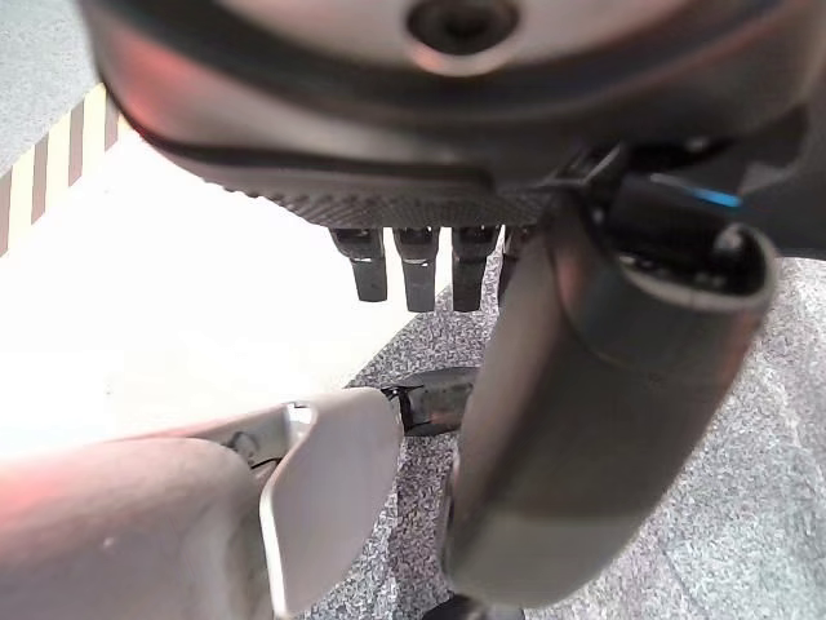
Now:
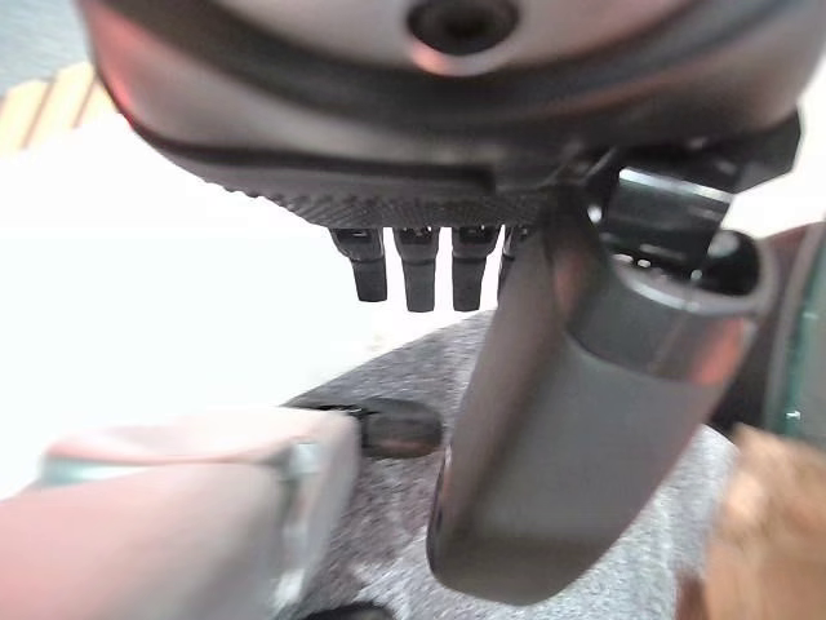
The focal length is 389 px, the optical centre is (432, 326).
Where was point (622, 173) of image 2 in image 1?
moved
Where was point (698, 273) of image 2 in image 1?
on the gripper
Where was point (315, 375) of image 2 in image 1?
[350, 365]
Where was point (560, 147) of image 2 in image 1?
on the gripper
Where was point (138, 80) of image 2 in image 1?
on the gripper
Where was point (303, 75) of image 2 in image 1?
on the gripper
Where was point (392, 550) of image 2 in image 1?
hidden
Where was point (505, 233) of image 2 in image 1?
on the gripper
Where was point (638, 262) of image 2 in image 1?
on the gripper
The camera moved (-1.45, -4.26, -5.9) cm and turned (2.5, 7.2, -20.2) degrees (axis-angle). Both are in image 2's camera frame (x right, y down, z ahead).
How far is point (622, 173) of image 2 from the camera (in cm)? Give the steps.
In image 1: it moved, so can't triangulate
Estimated depth ≈ 5.3 cm
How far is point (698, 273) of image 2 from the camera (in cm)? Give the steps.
In image 1: it moves with the camera, so can't triangulate
Estimated depth ≈ 5.8 cm
